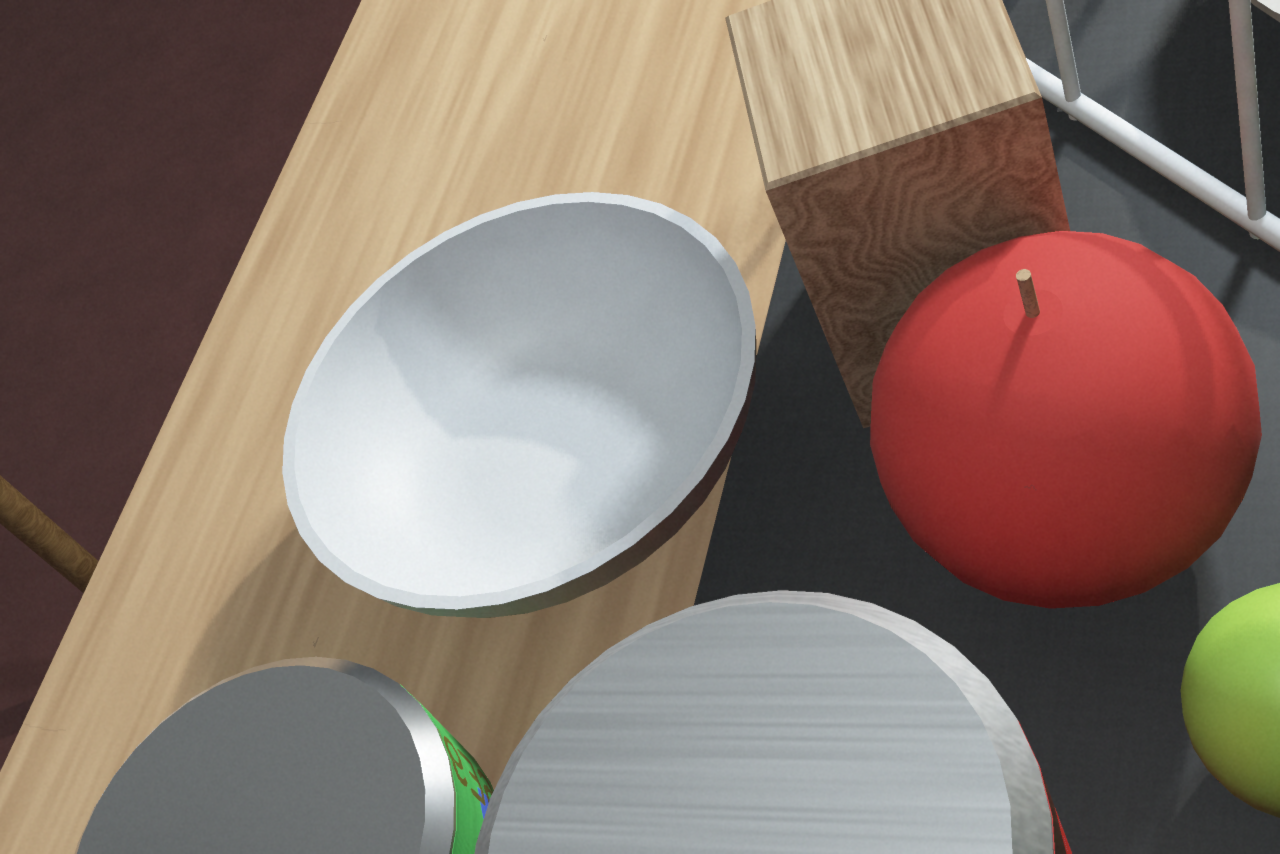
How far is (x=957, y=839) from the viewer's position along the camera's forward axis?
0.191m

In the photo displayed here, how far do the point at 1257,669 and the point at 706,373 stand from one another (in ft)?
0.490

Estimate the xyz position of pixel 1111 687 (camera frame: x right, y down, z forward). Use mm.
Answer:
(89, 49, 313)

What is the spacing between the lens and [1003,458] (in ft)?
0.925

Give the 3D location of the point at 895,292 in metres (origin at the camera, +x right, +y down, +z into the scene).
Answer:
(0.051, -0.027, 0.332)

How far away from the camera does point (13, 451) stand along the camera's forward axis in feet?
5.737

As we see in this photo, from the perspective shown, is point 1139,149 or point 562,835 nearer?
point 562,835

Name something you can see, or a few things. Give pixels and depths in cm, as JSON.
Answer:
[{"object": "bowl", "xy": [523, 406], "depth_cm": 40.0}]

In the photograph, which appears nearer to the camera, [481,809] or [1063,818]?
[1063,818]

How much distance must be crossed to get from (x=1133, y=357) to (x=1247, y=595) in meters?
0.045

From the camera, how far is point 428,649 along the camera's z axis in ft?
1.227

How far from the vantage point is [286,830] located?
316mm

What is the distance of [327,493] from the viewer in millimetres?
379

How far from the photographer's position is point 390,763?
0.317m

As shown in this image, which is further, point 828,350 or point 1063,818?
point 828,350

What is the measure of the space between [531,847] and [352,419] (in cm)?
20.2

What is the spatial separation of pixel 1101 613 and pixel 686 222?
0.127 m

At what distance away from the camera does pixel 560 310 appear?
0.406 m
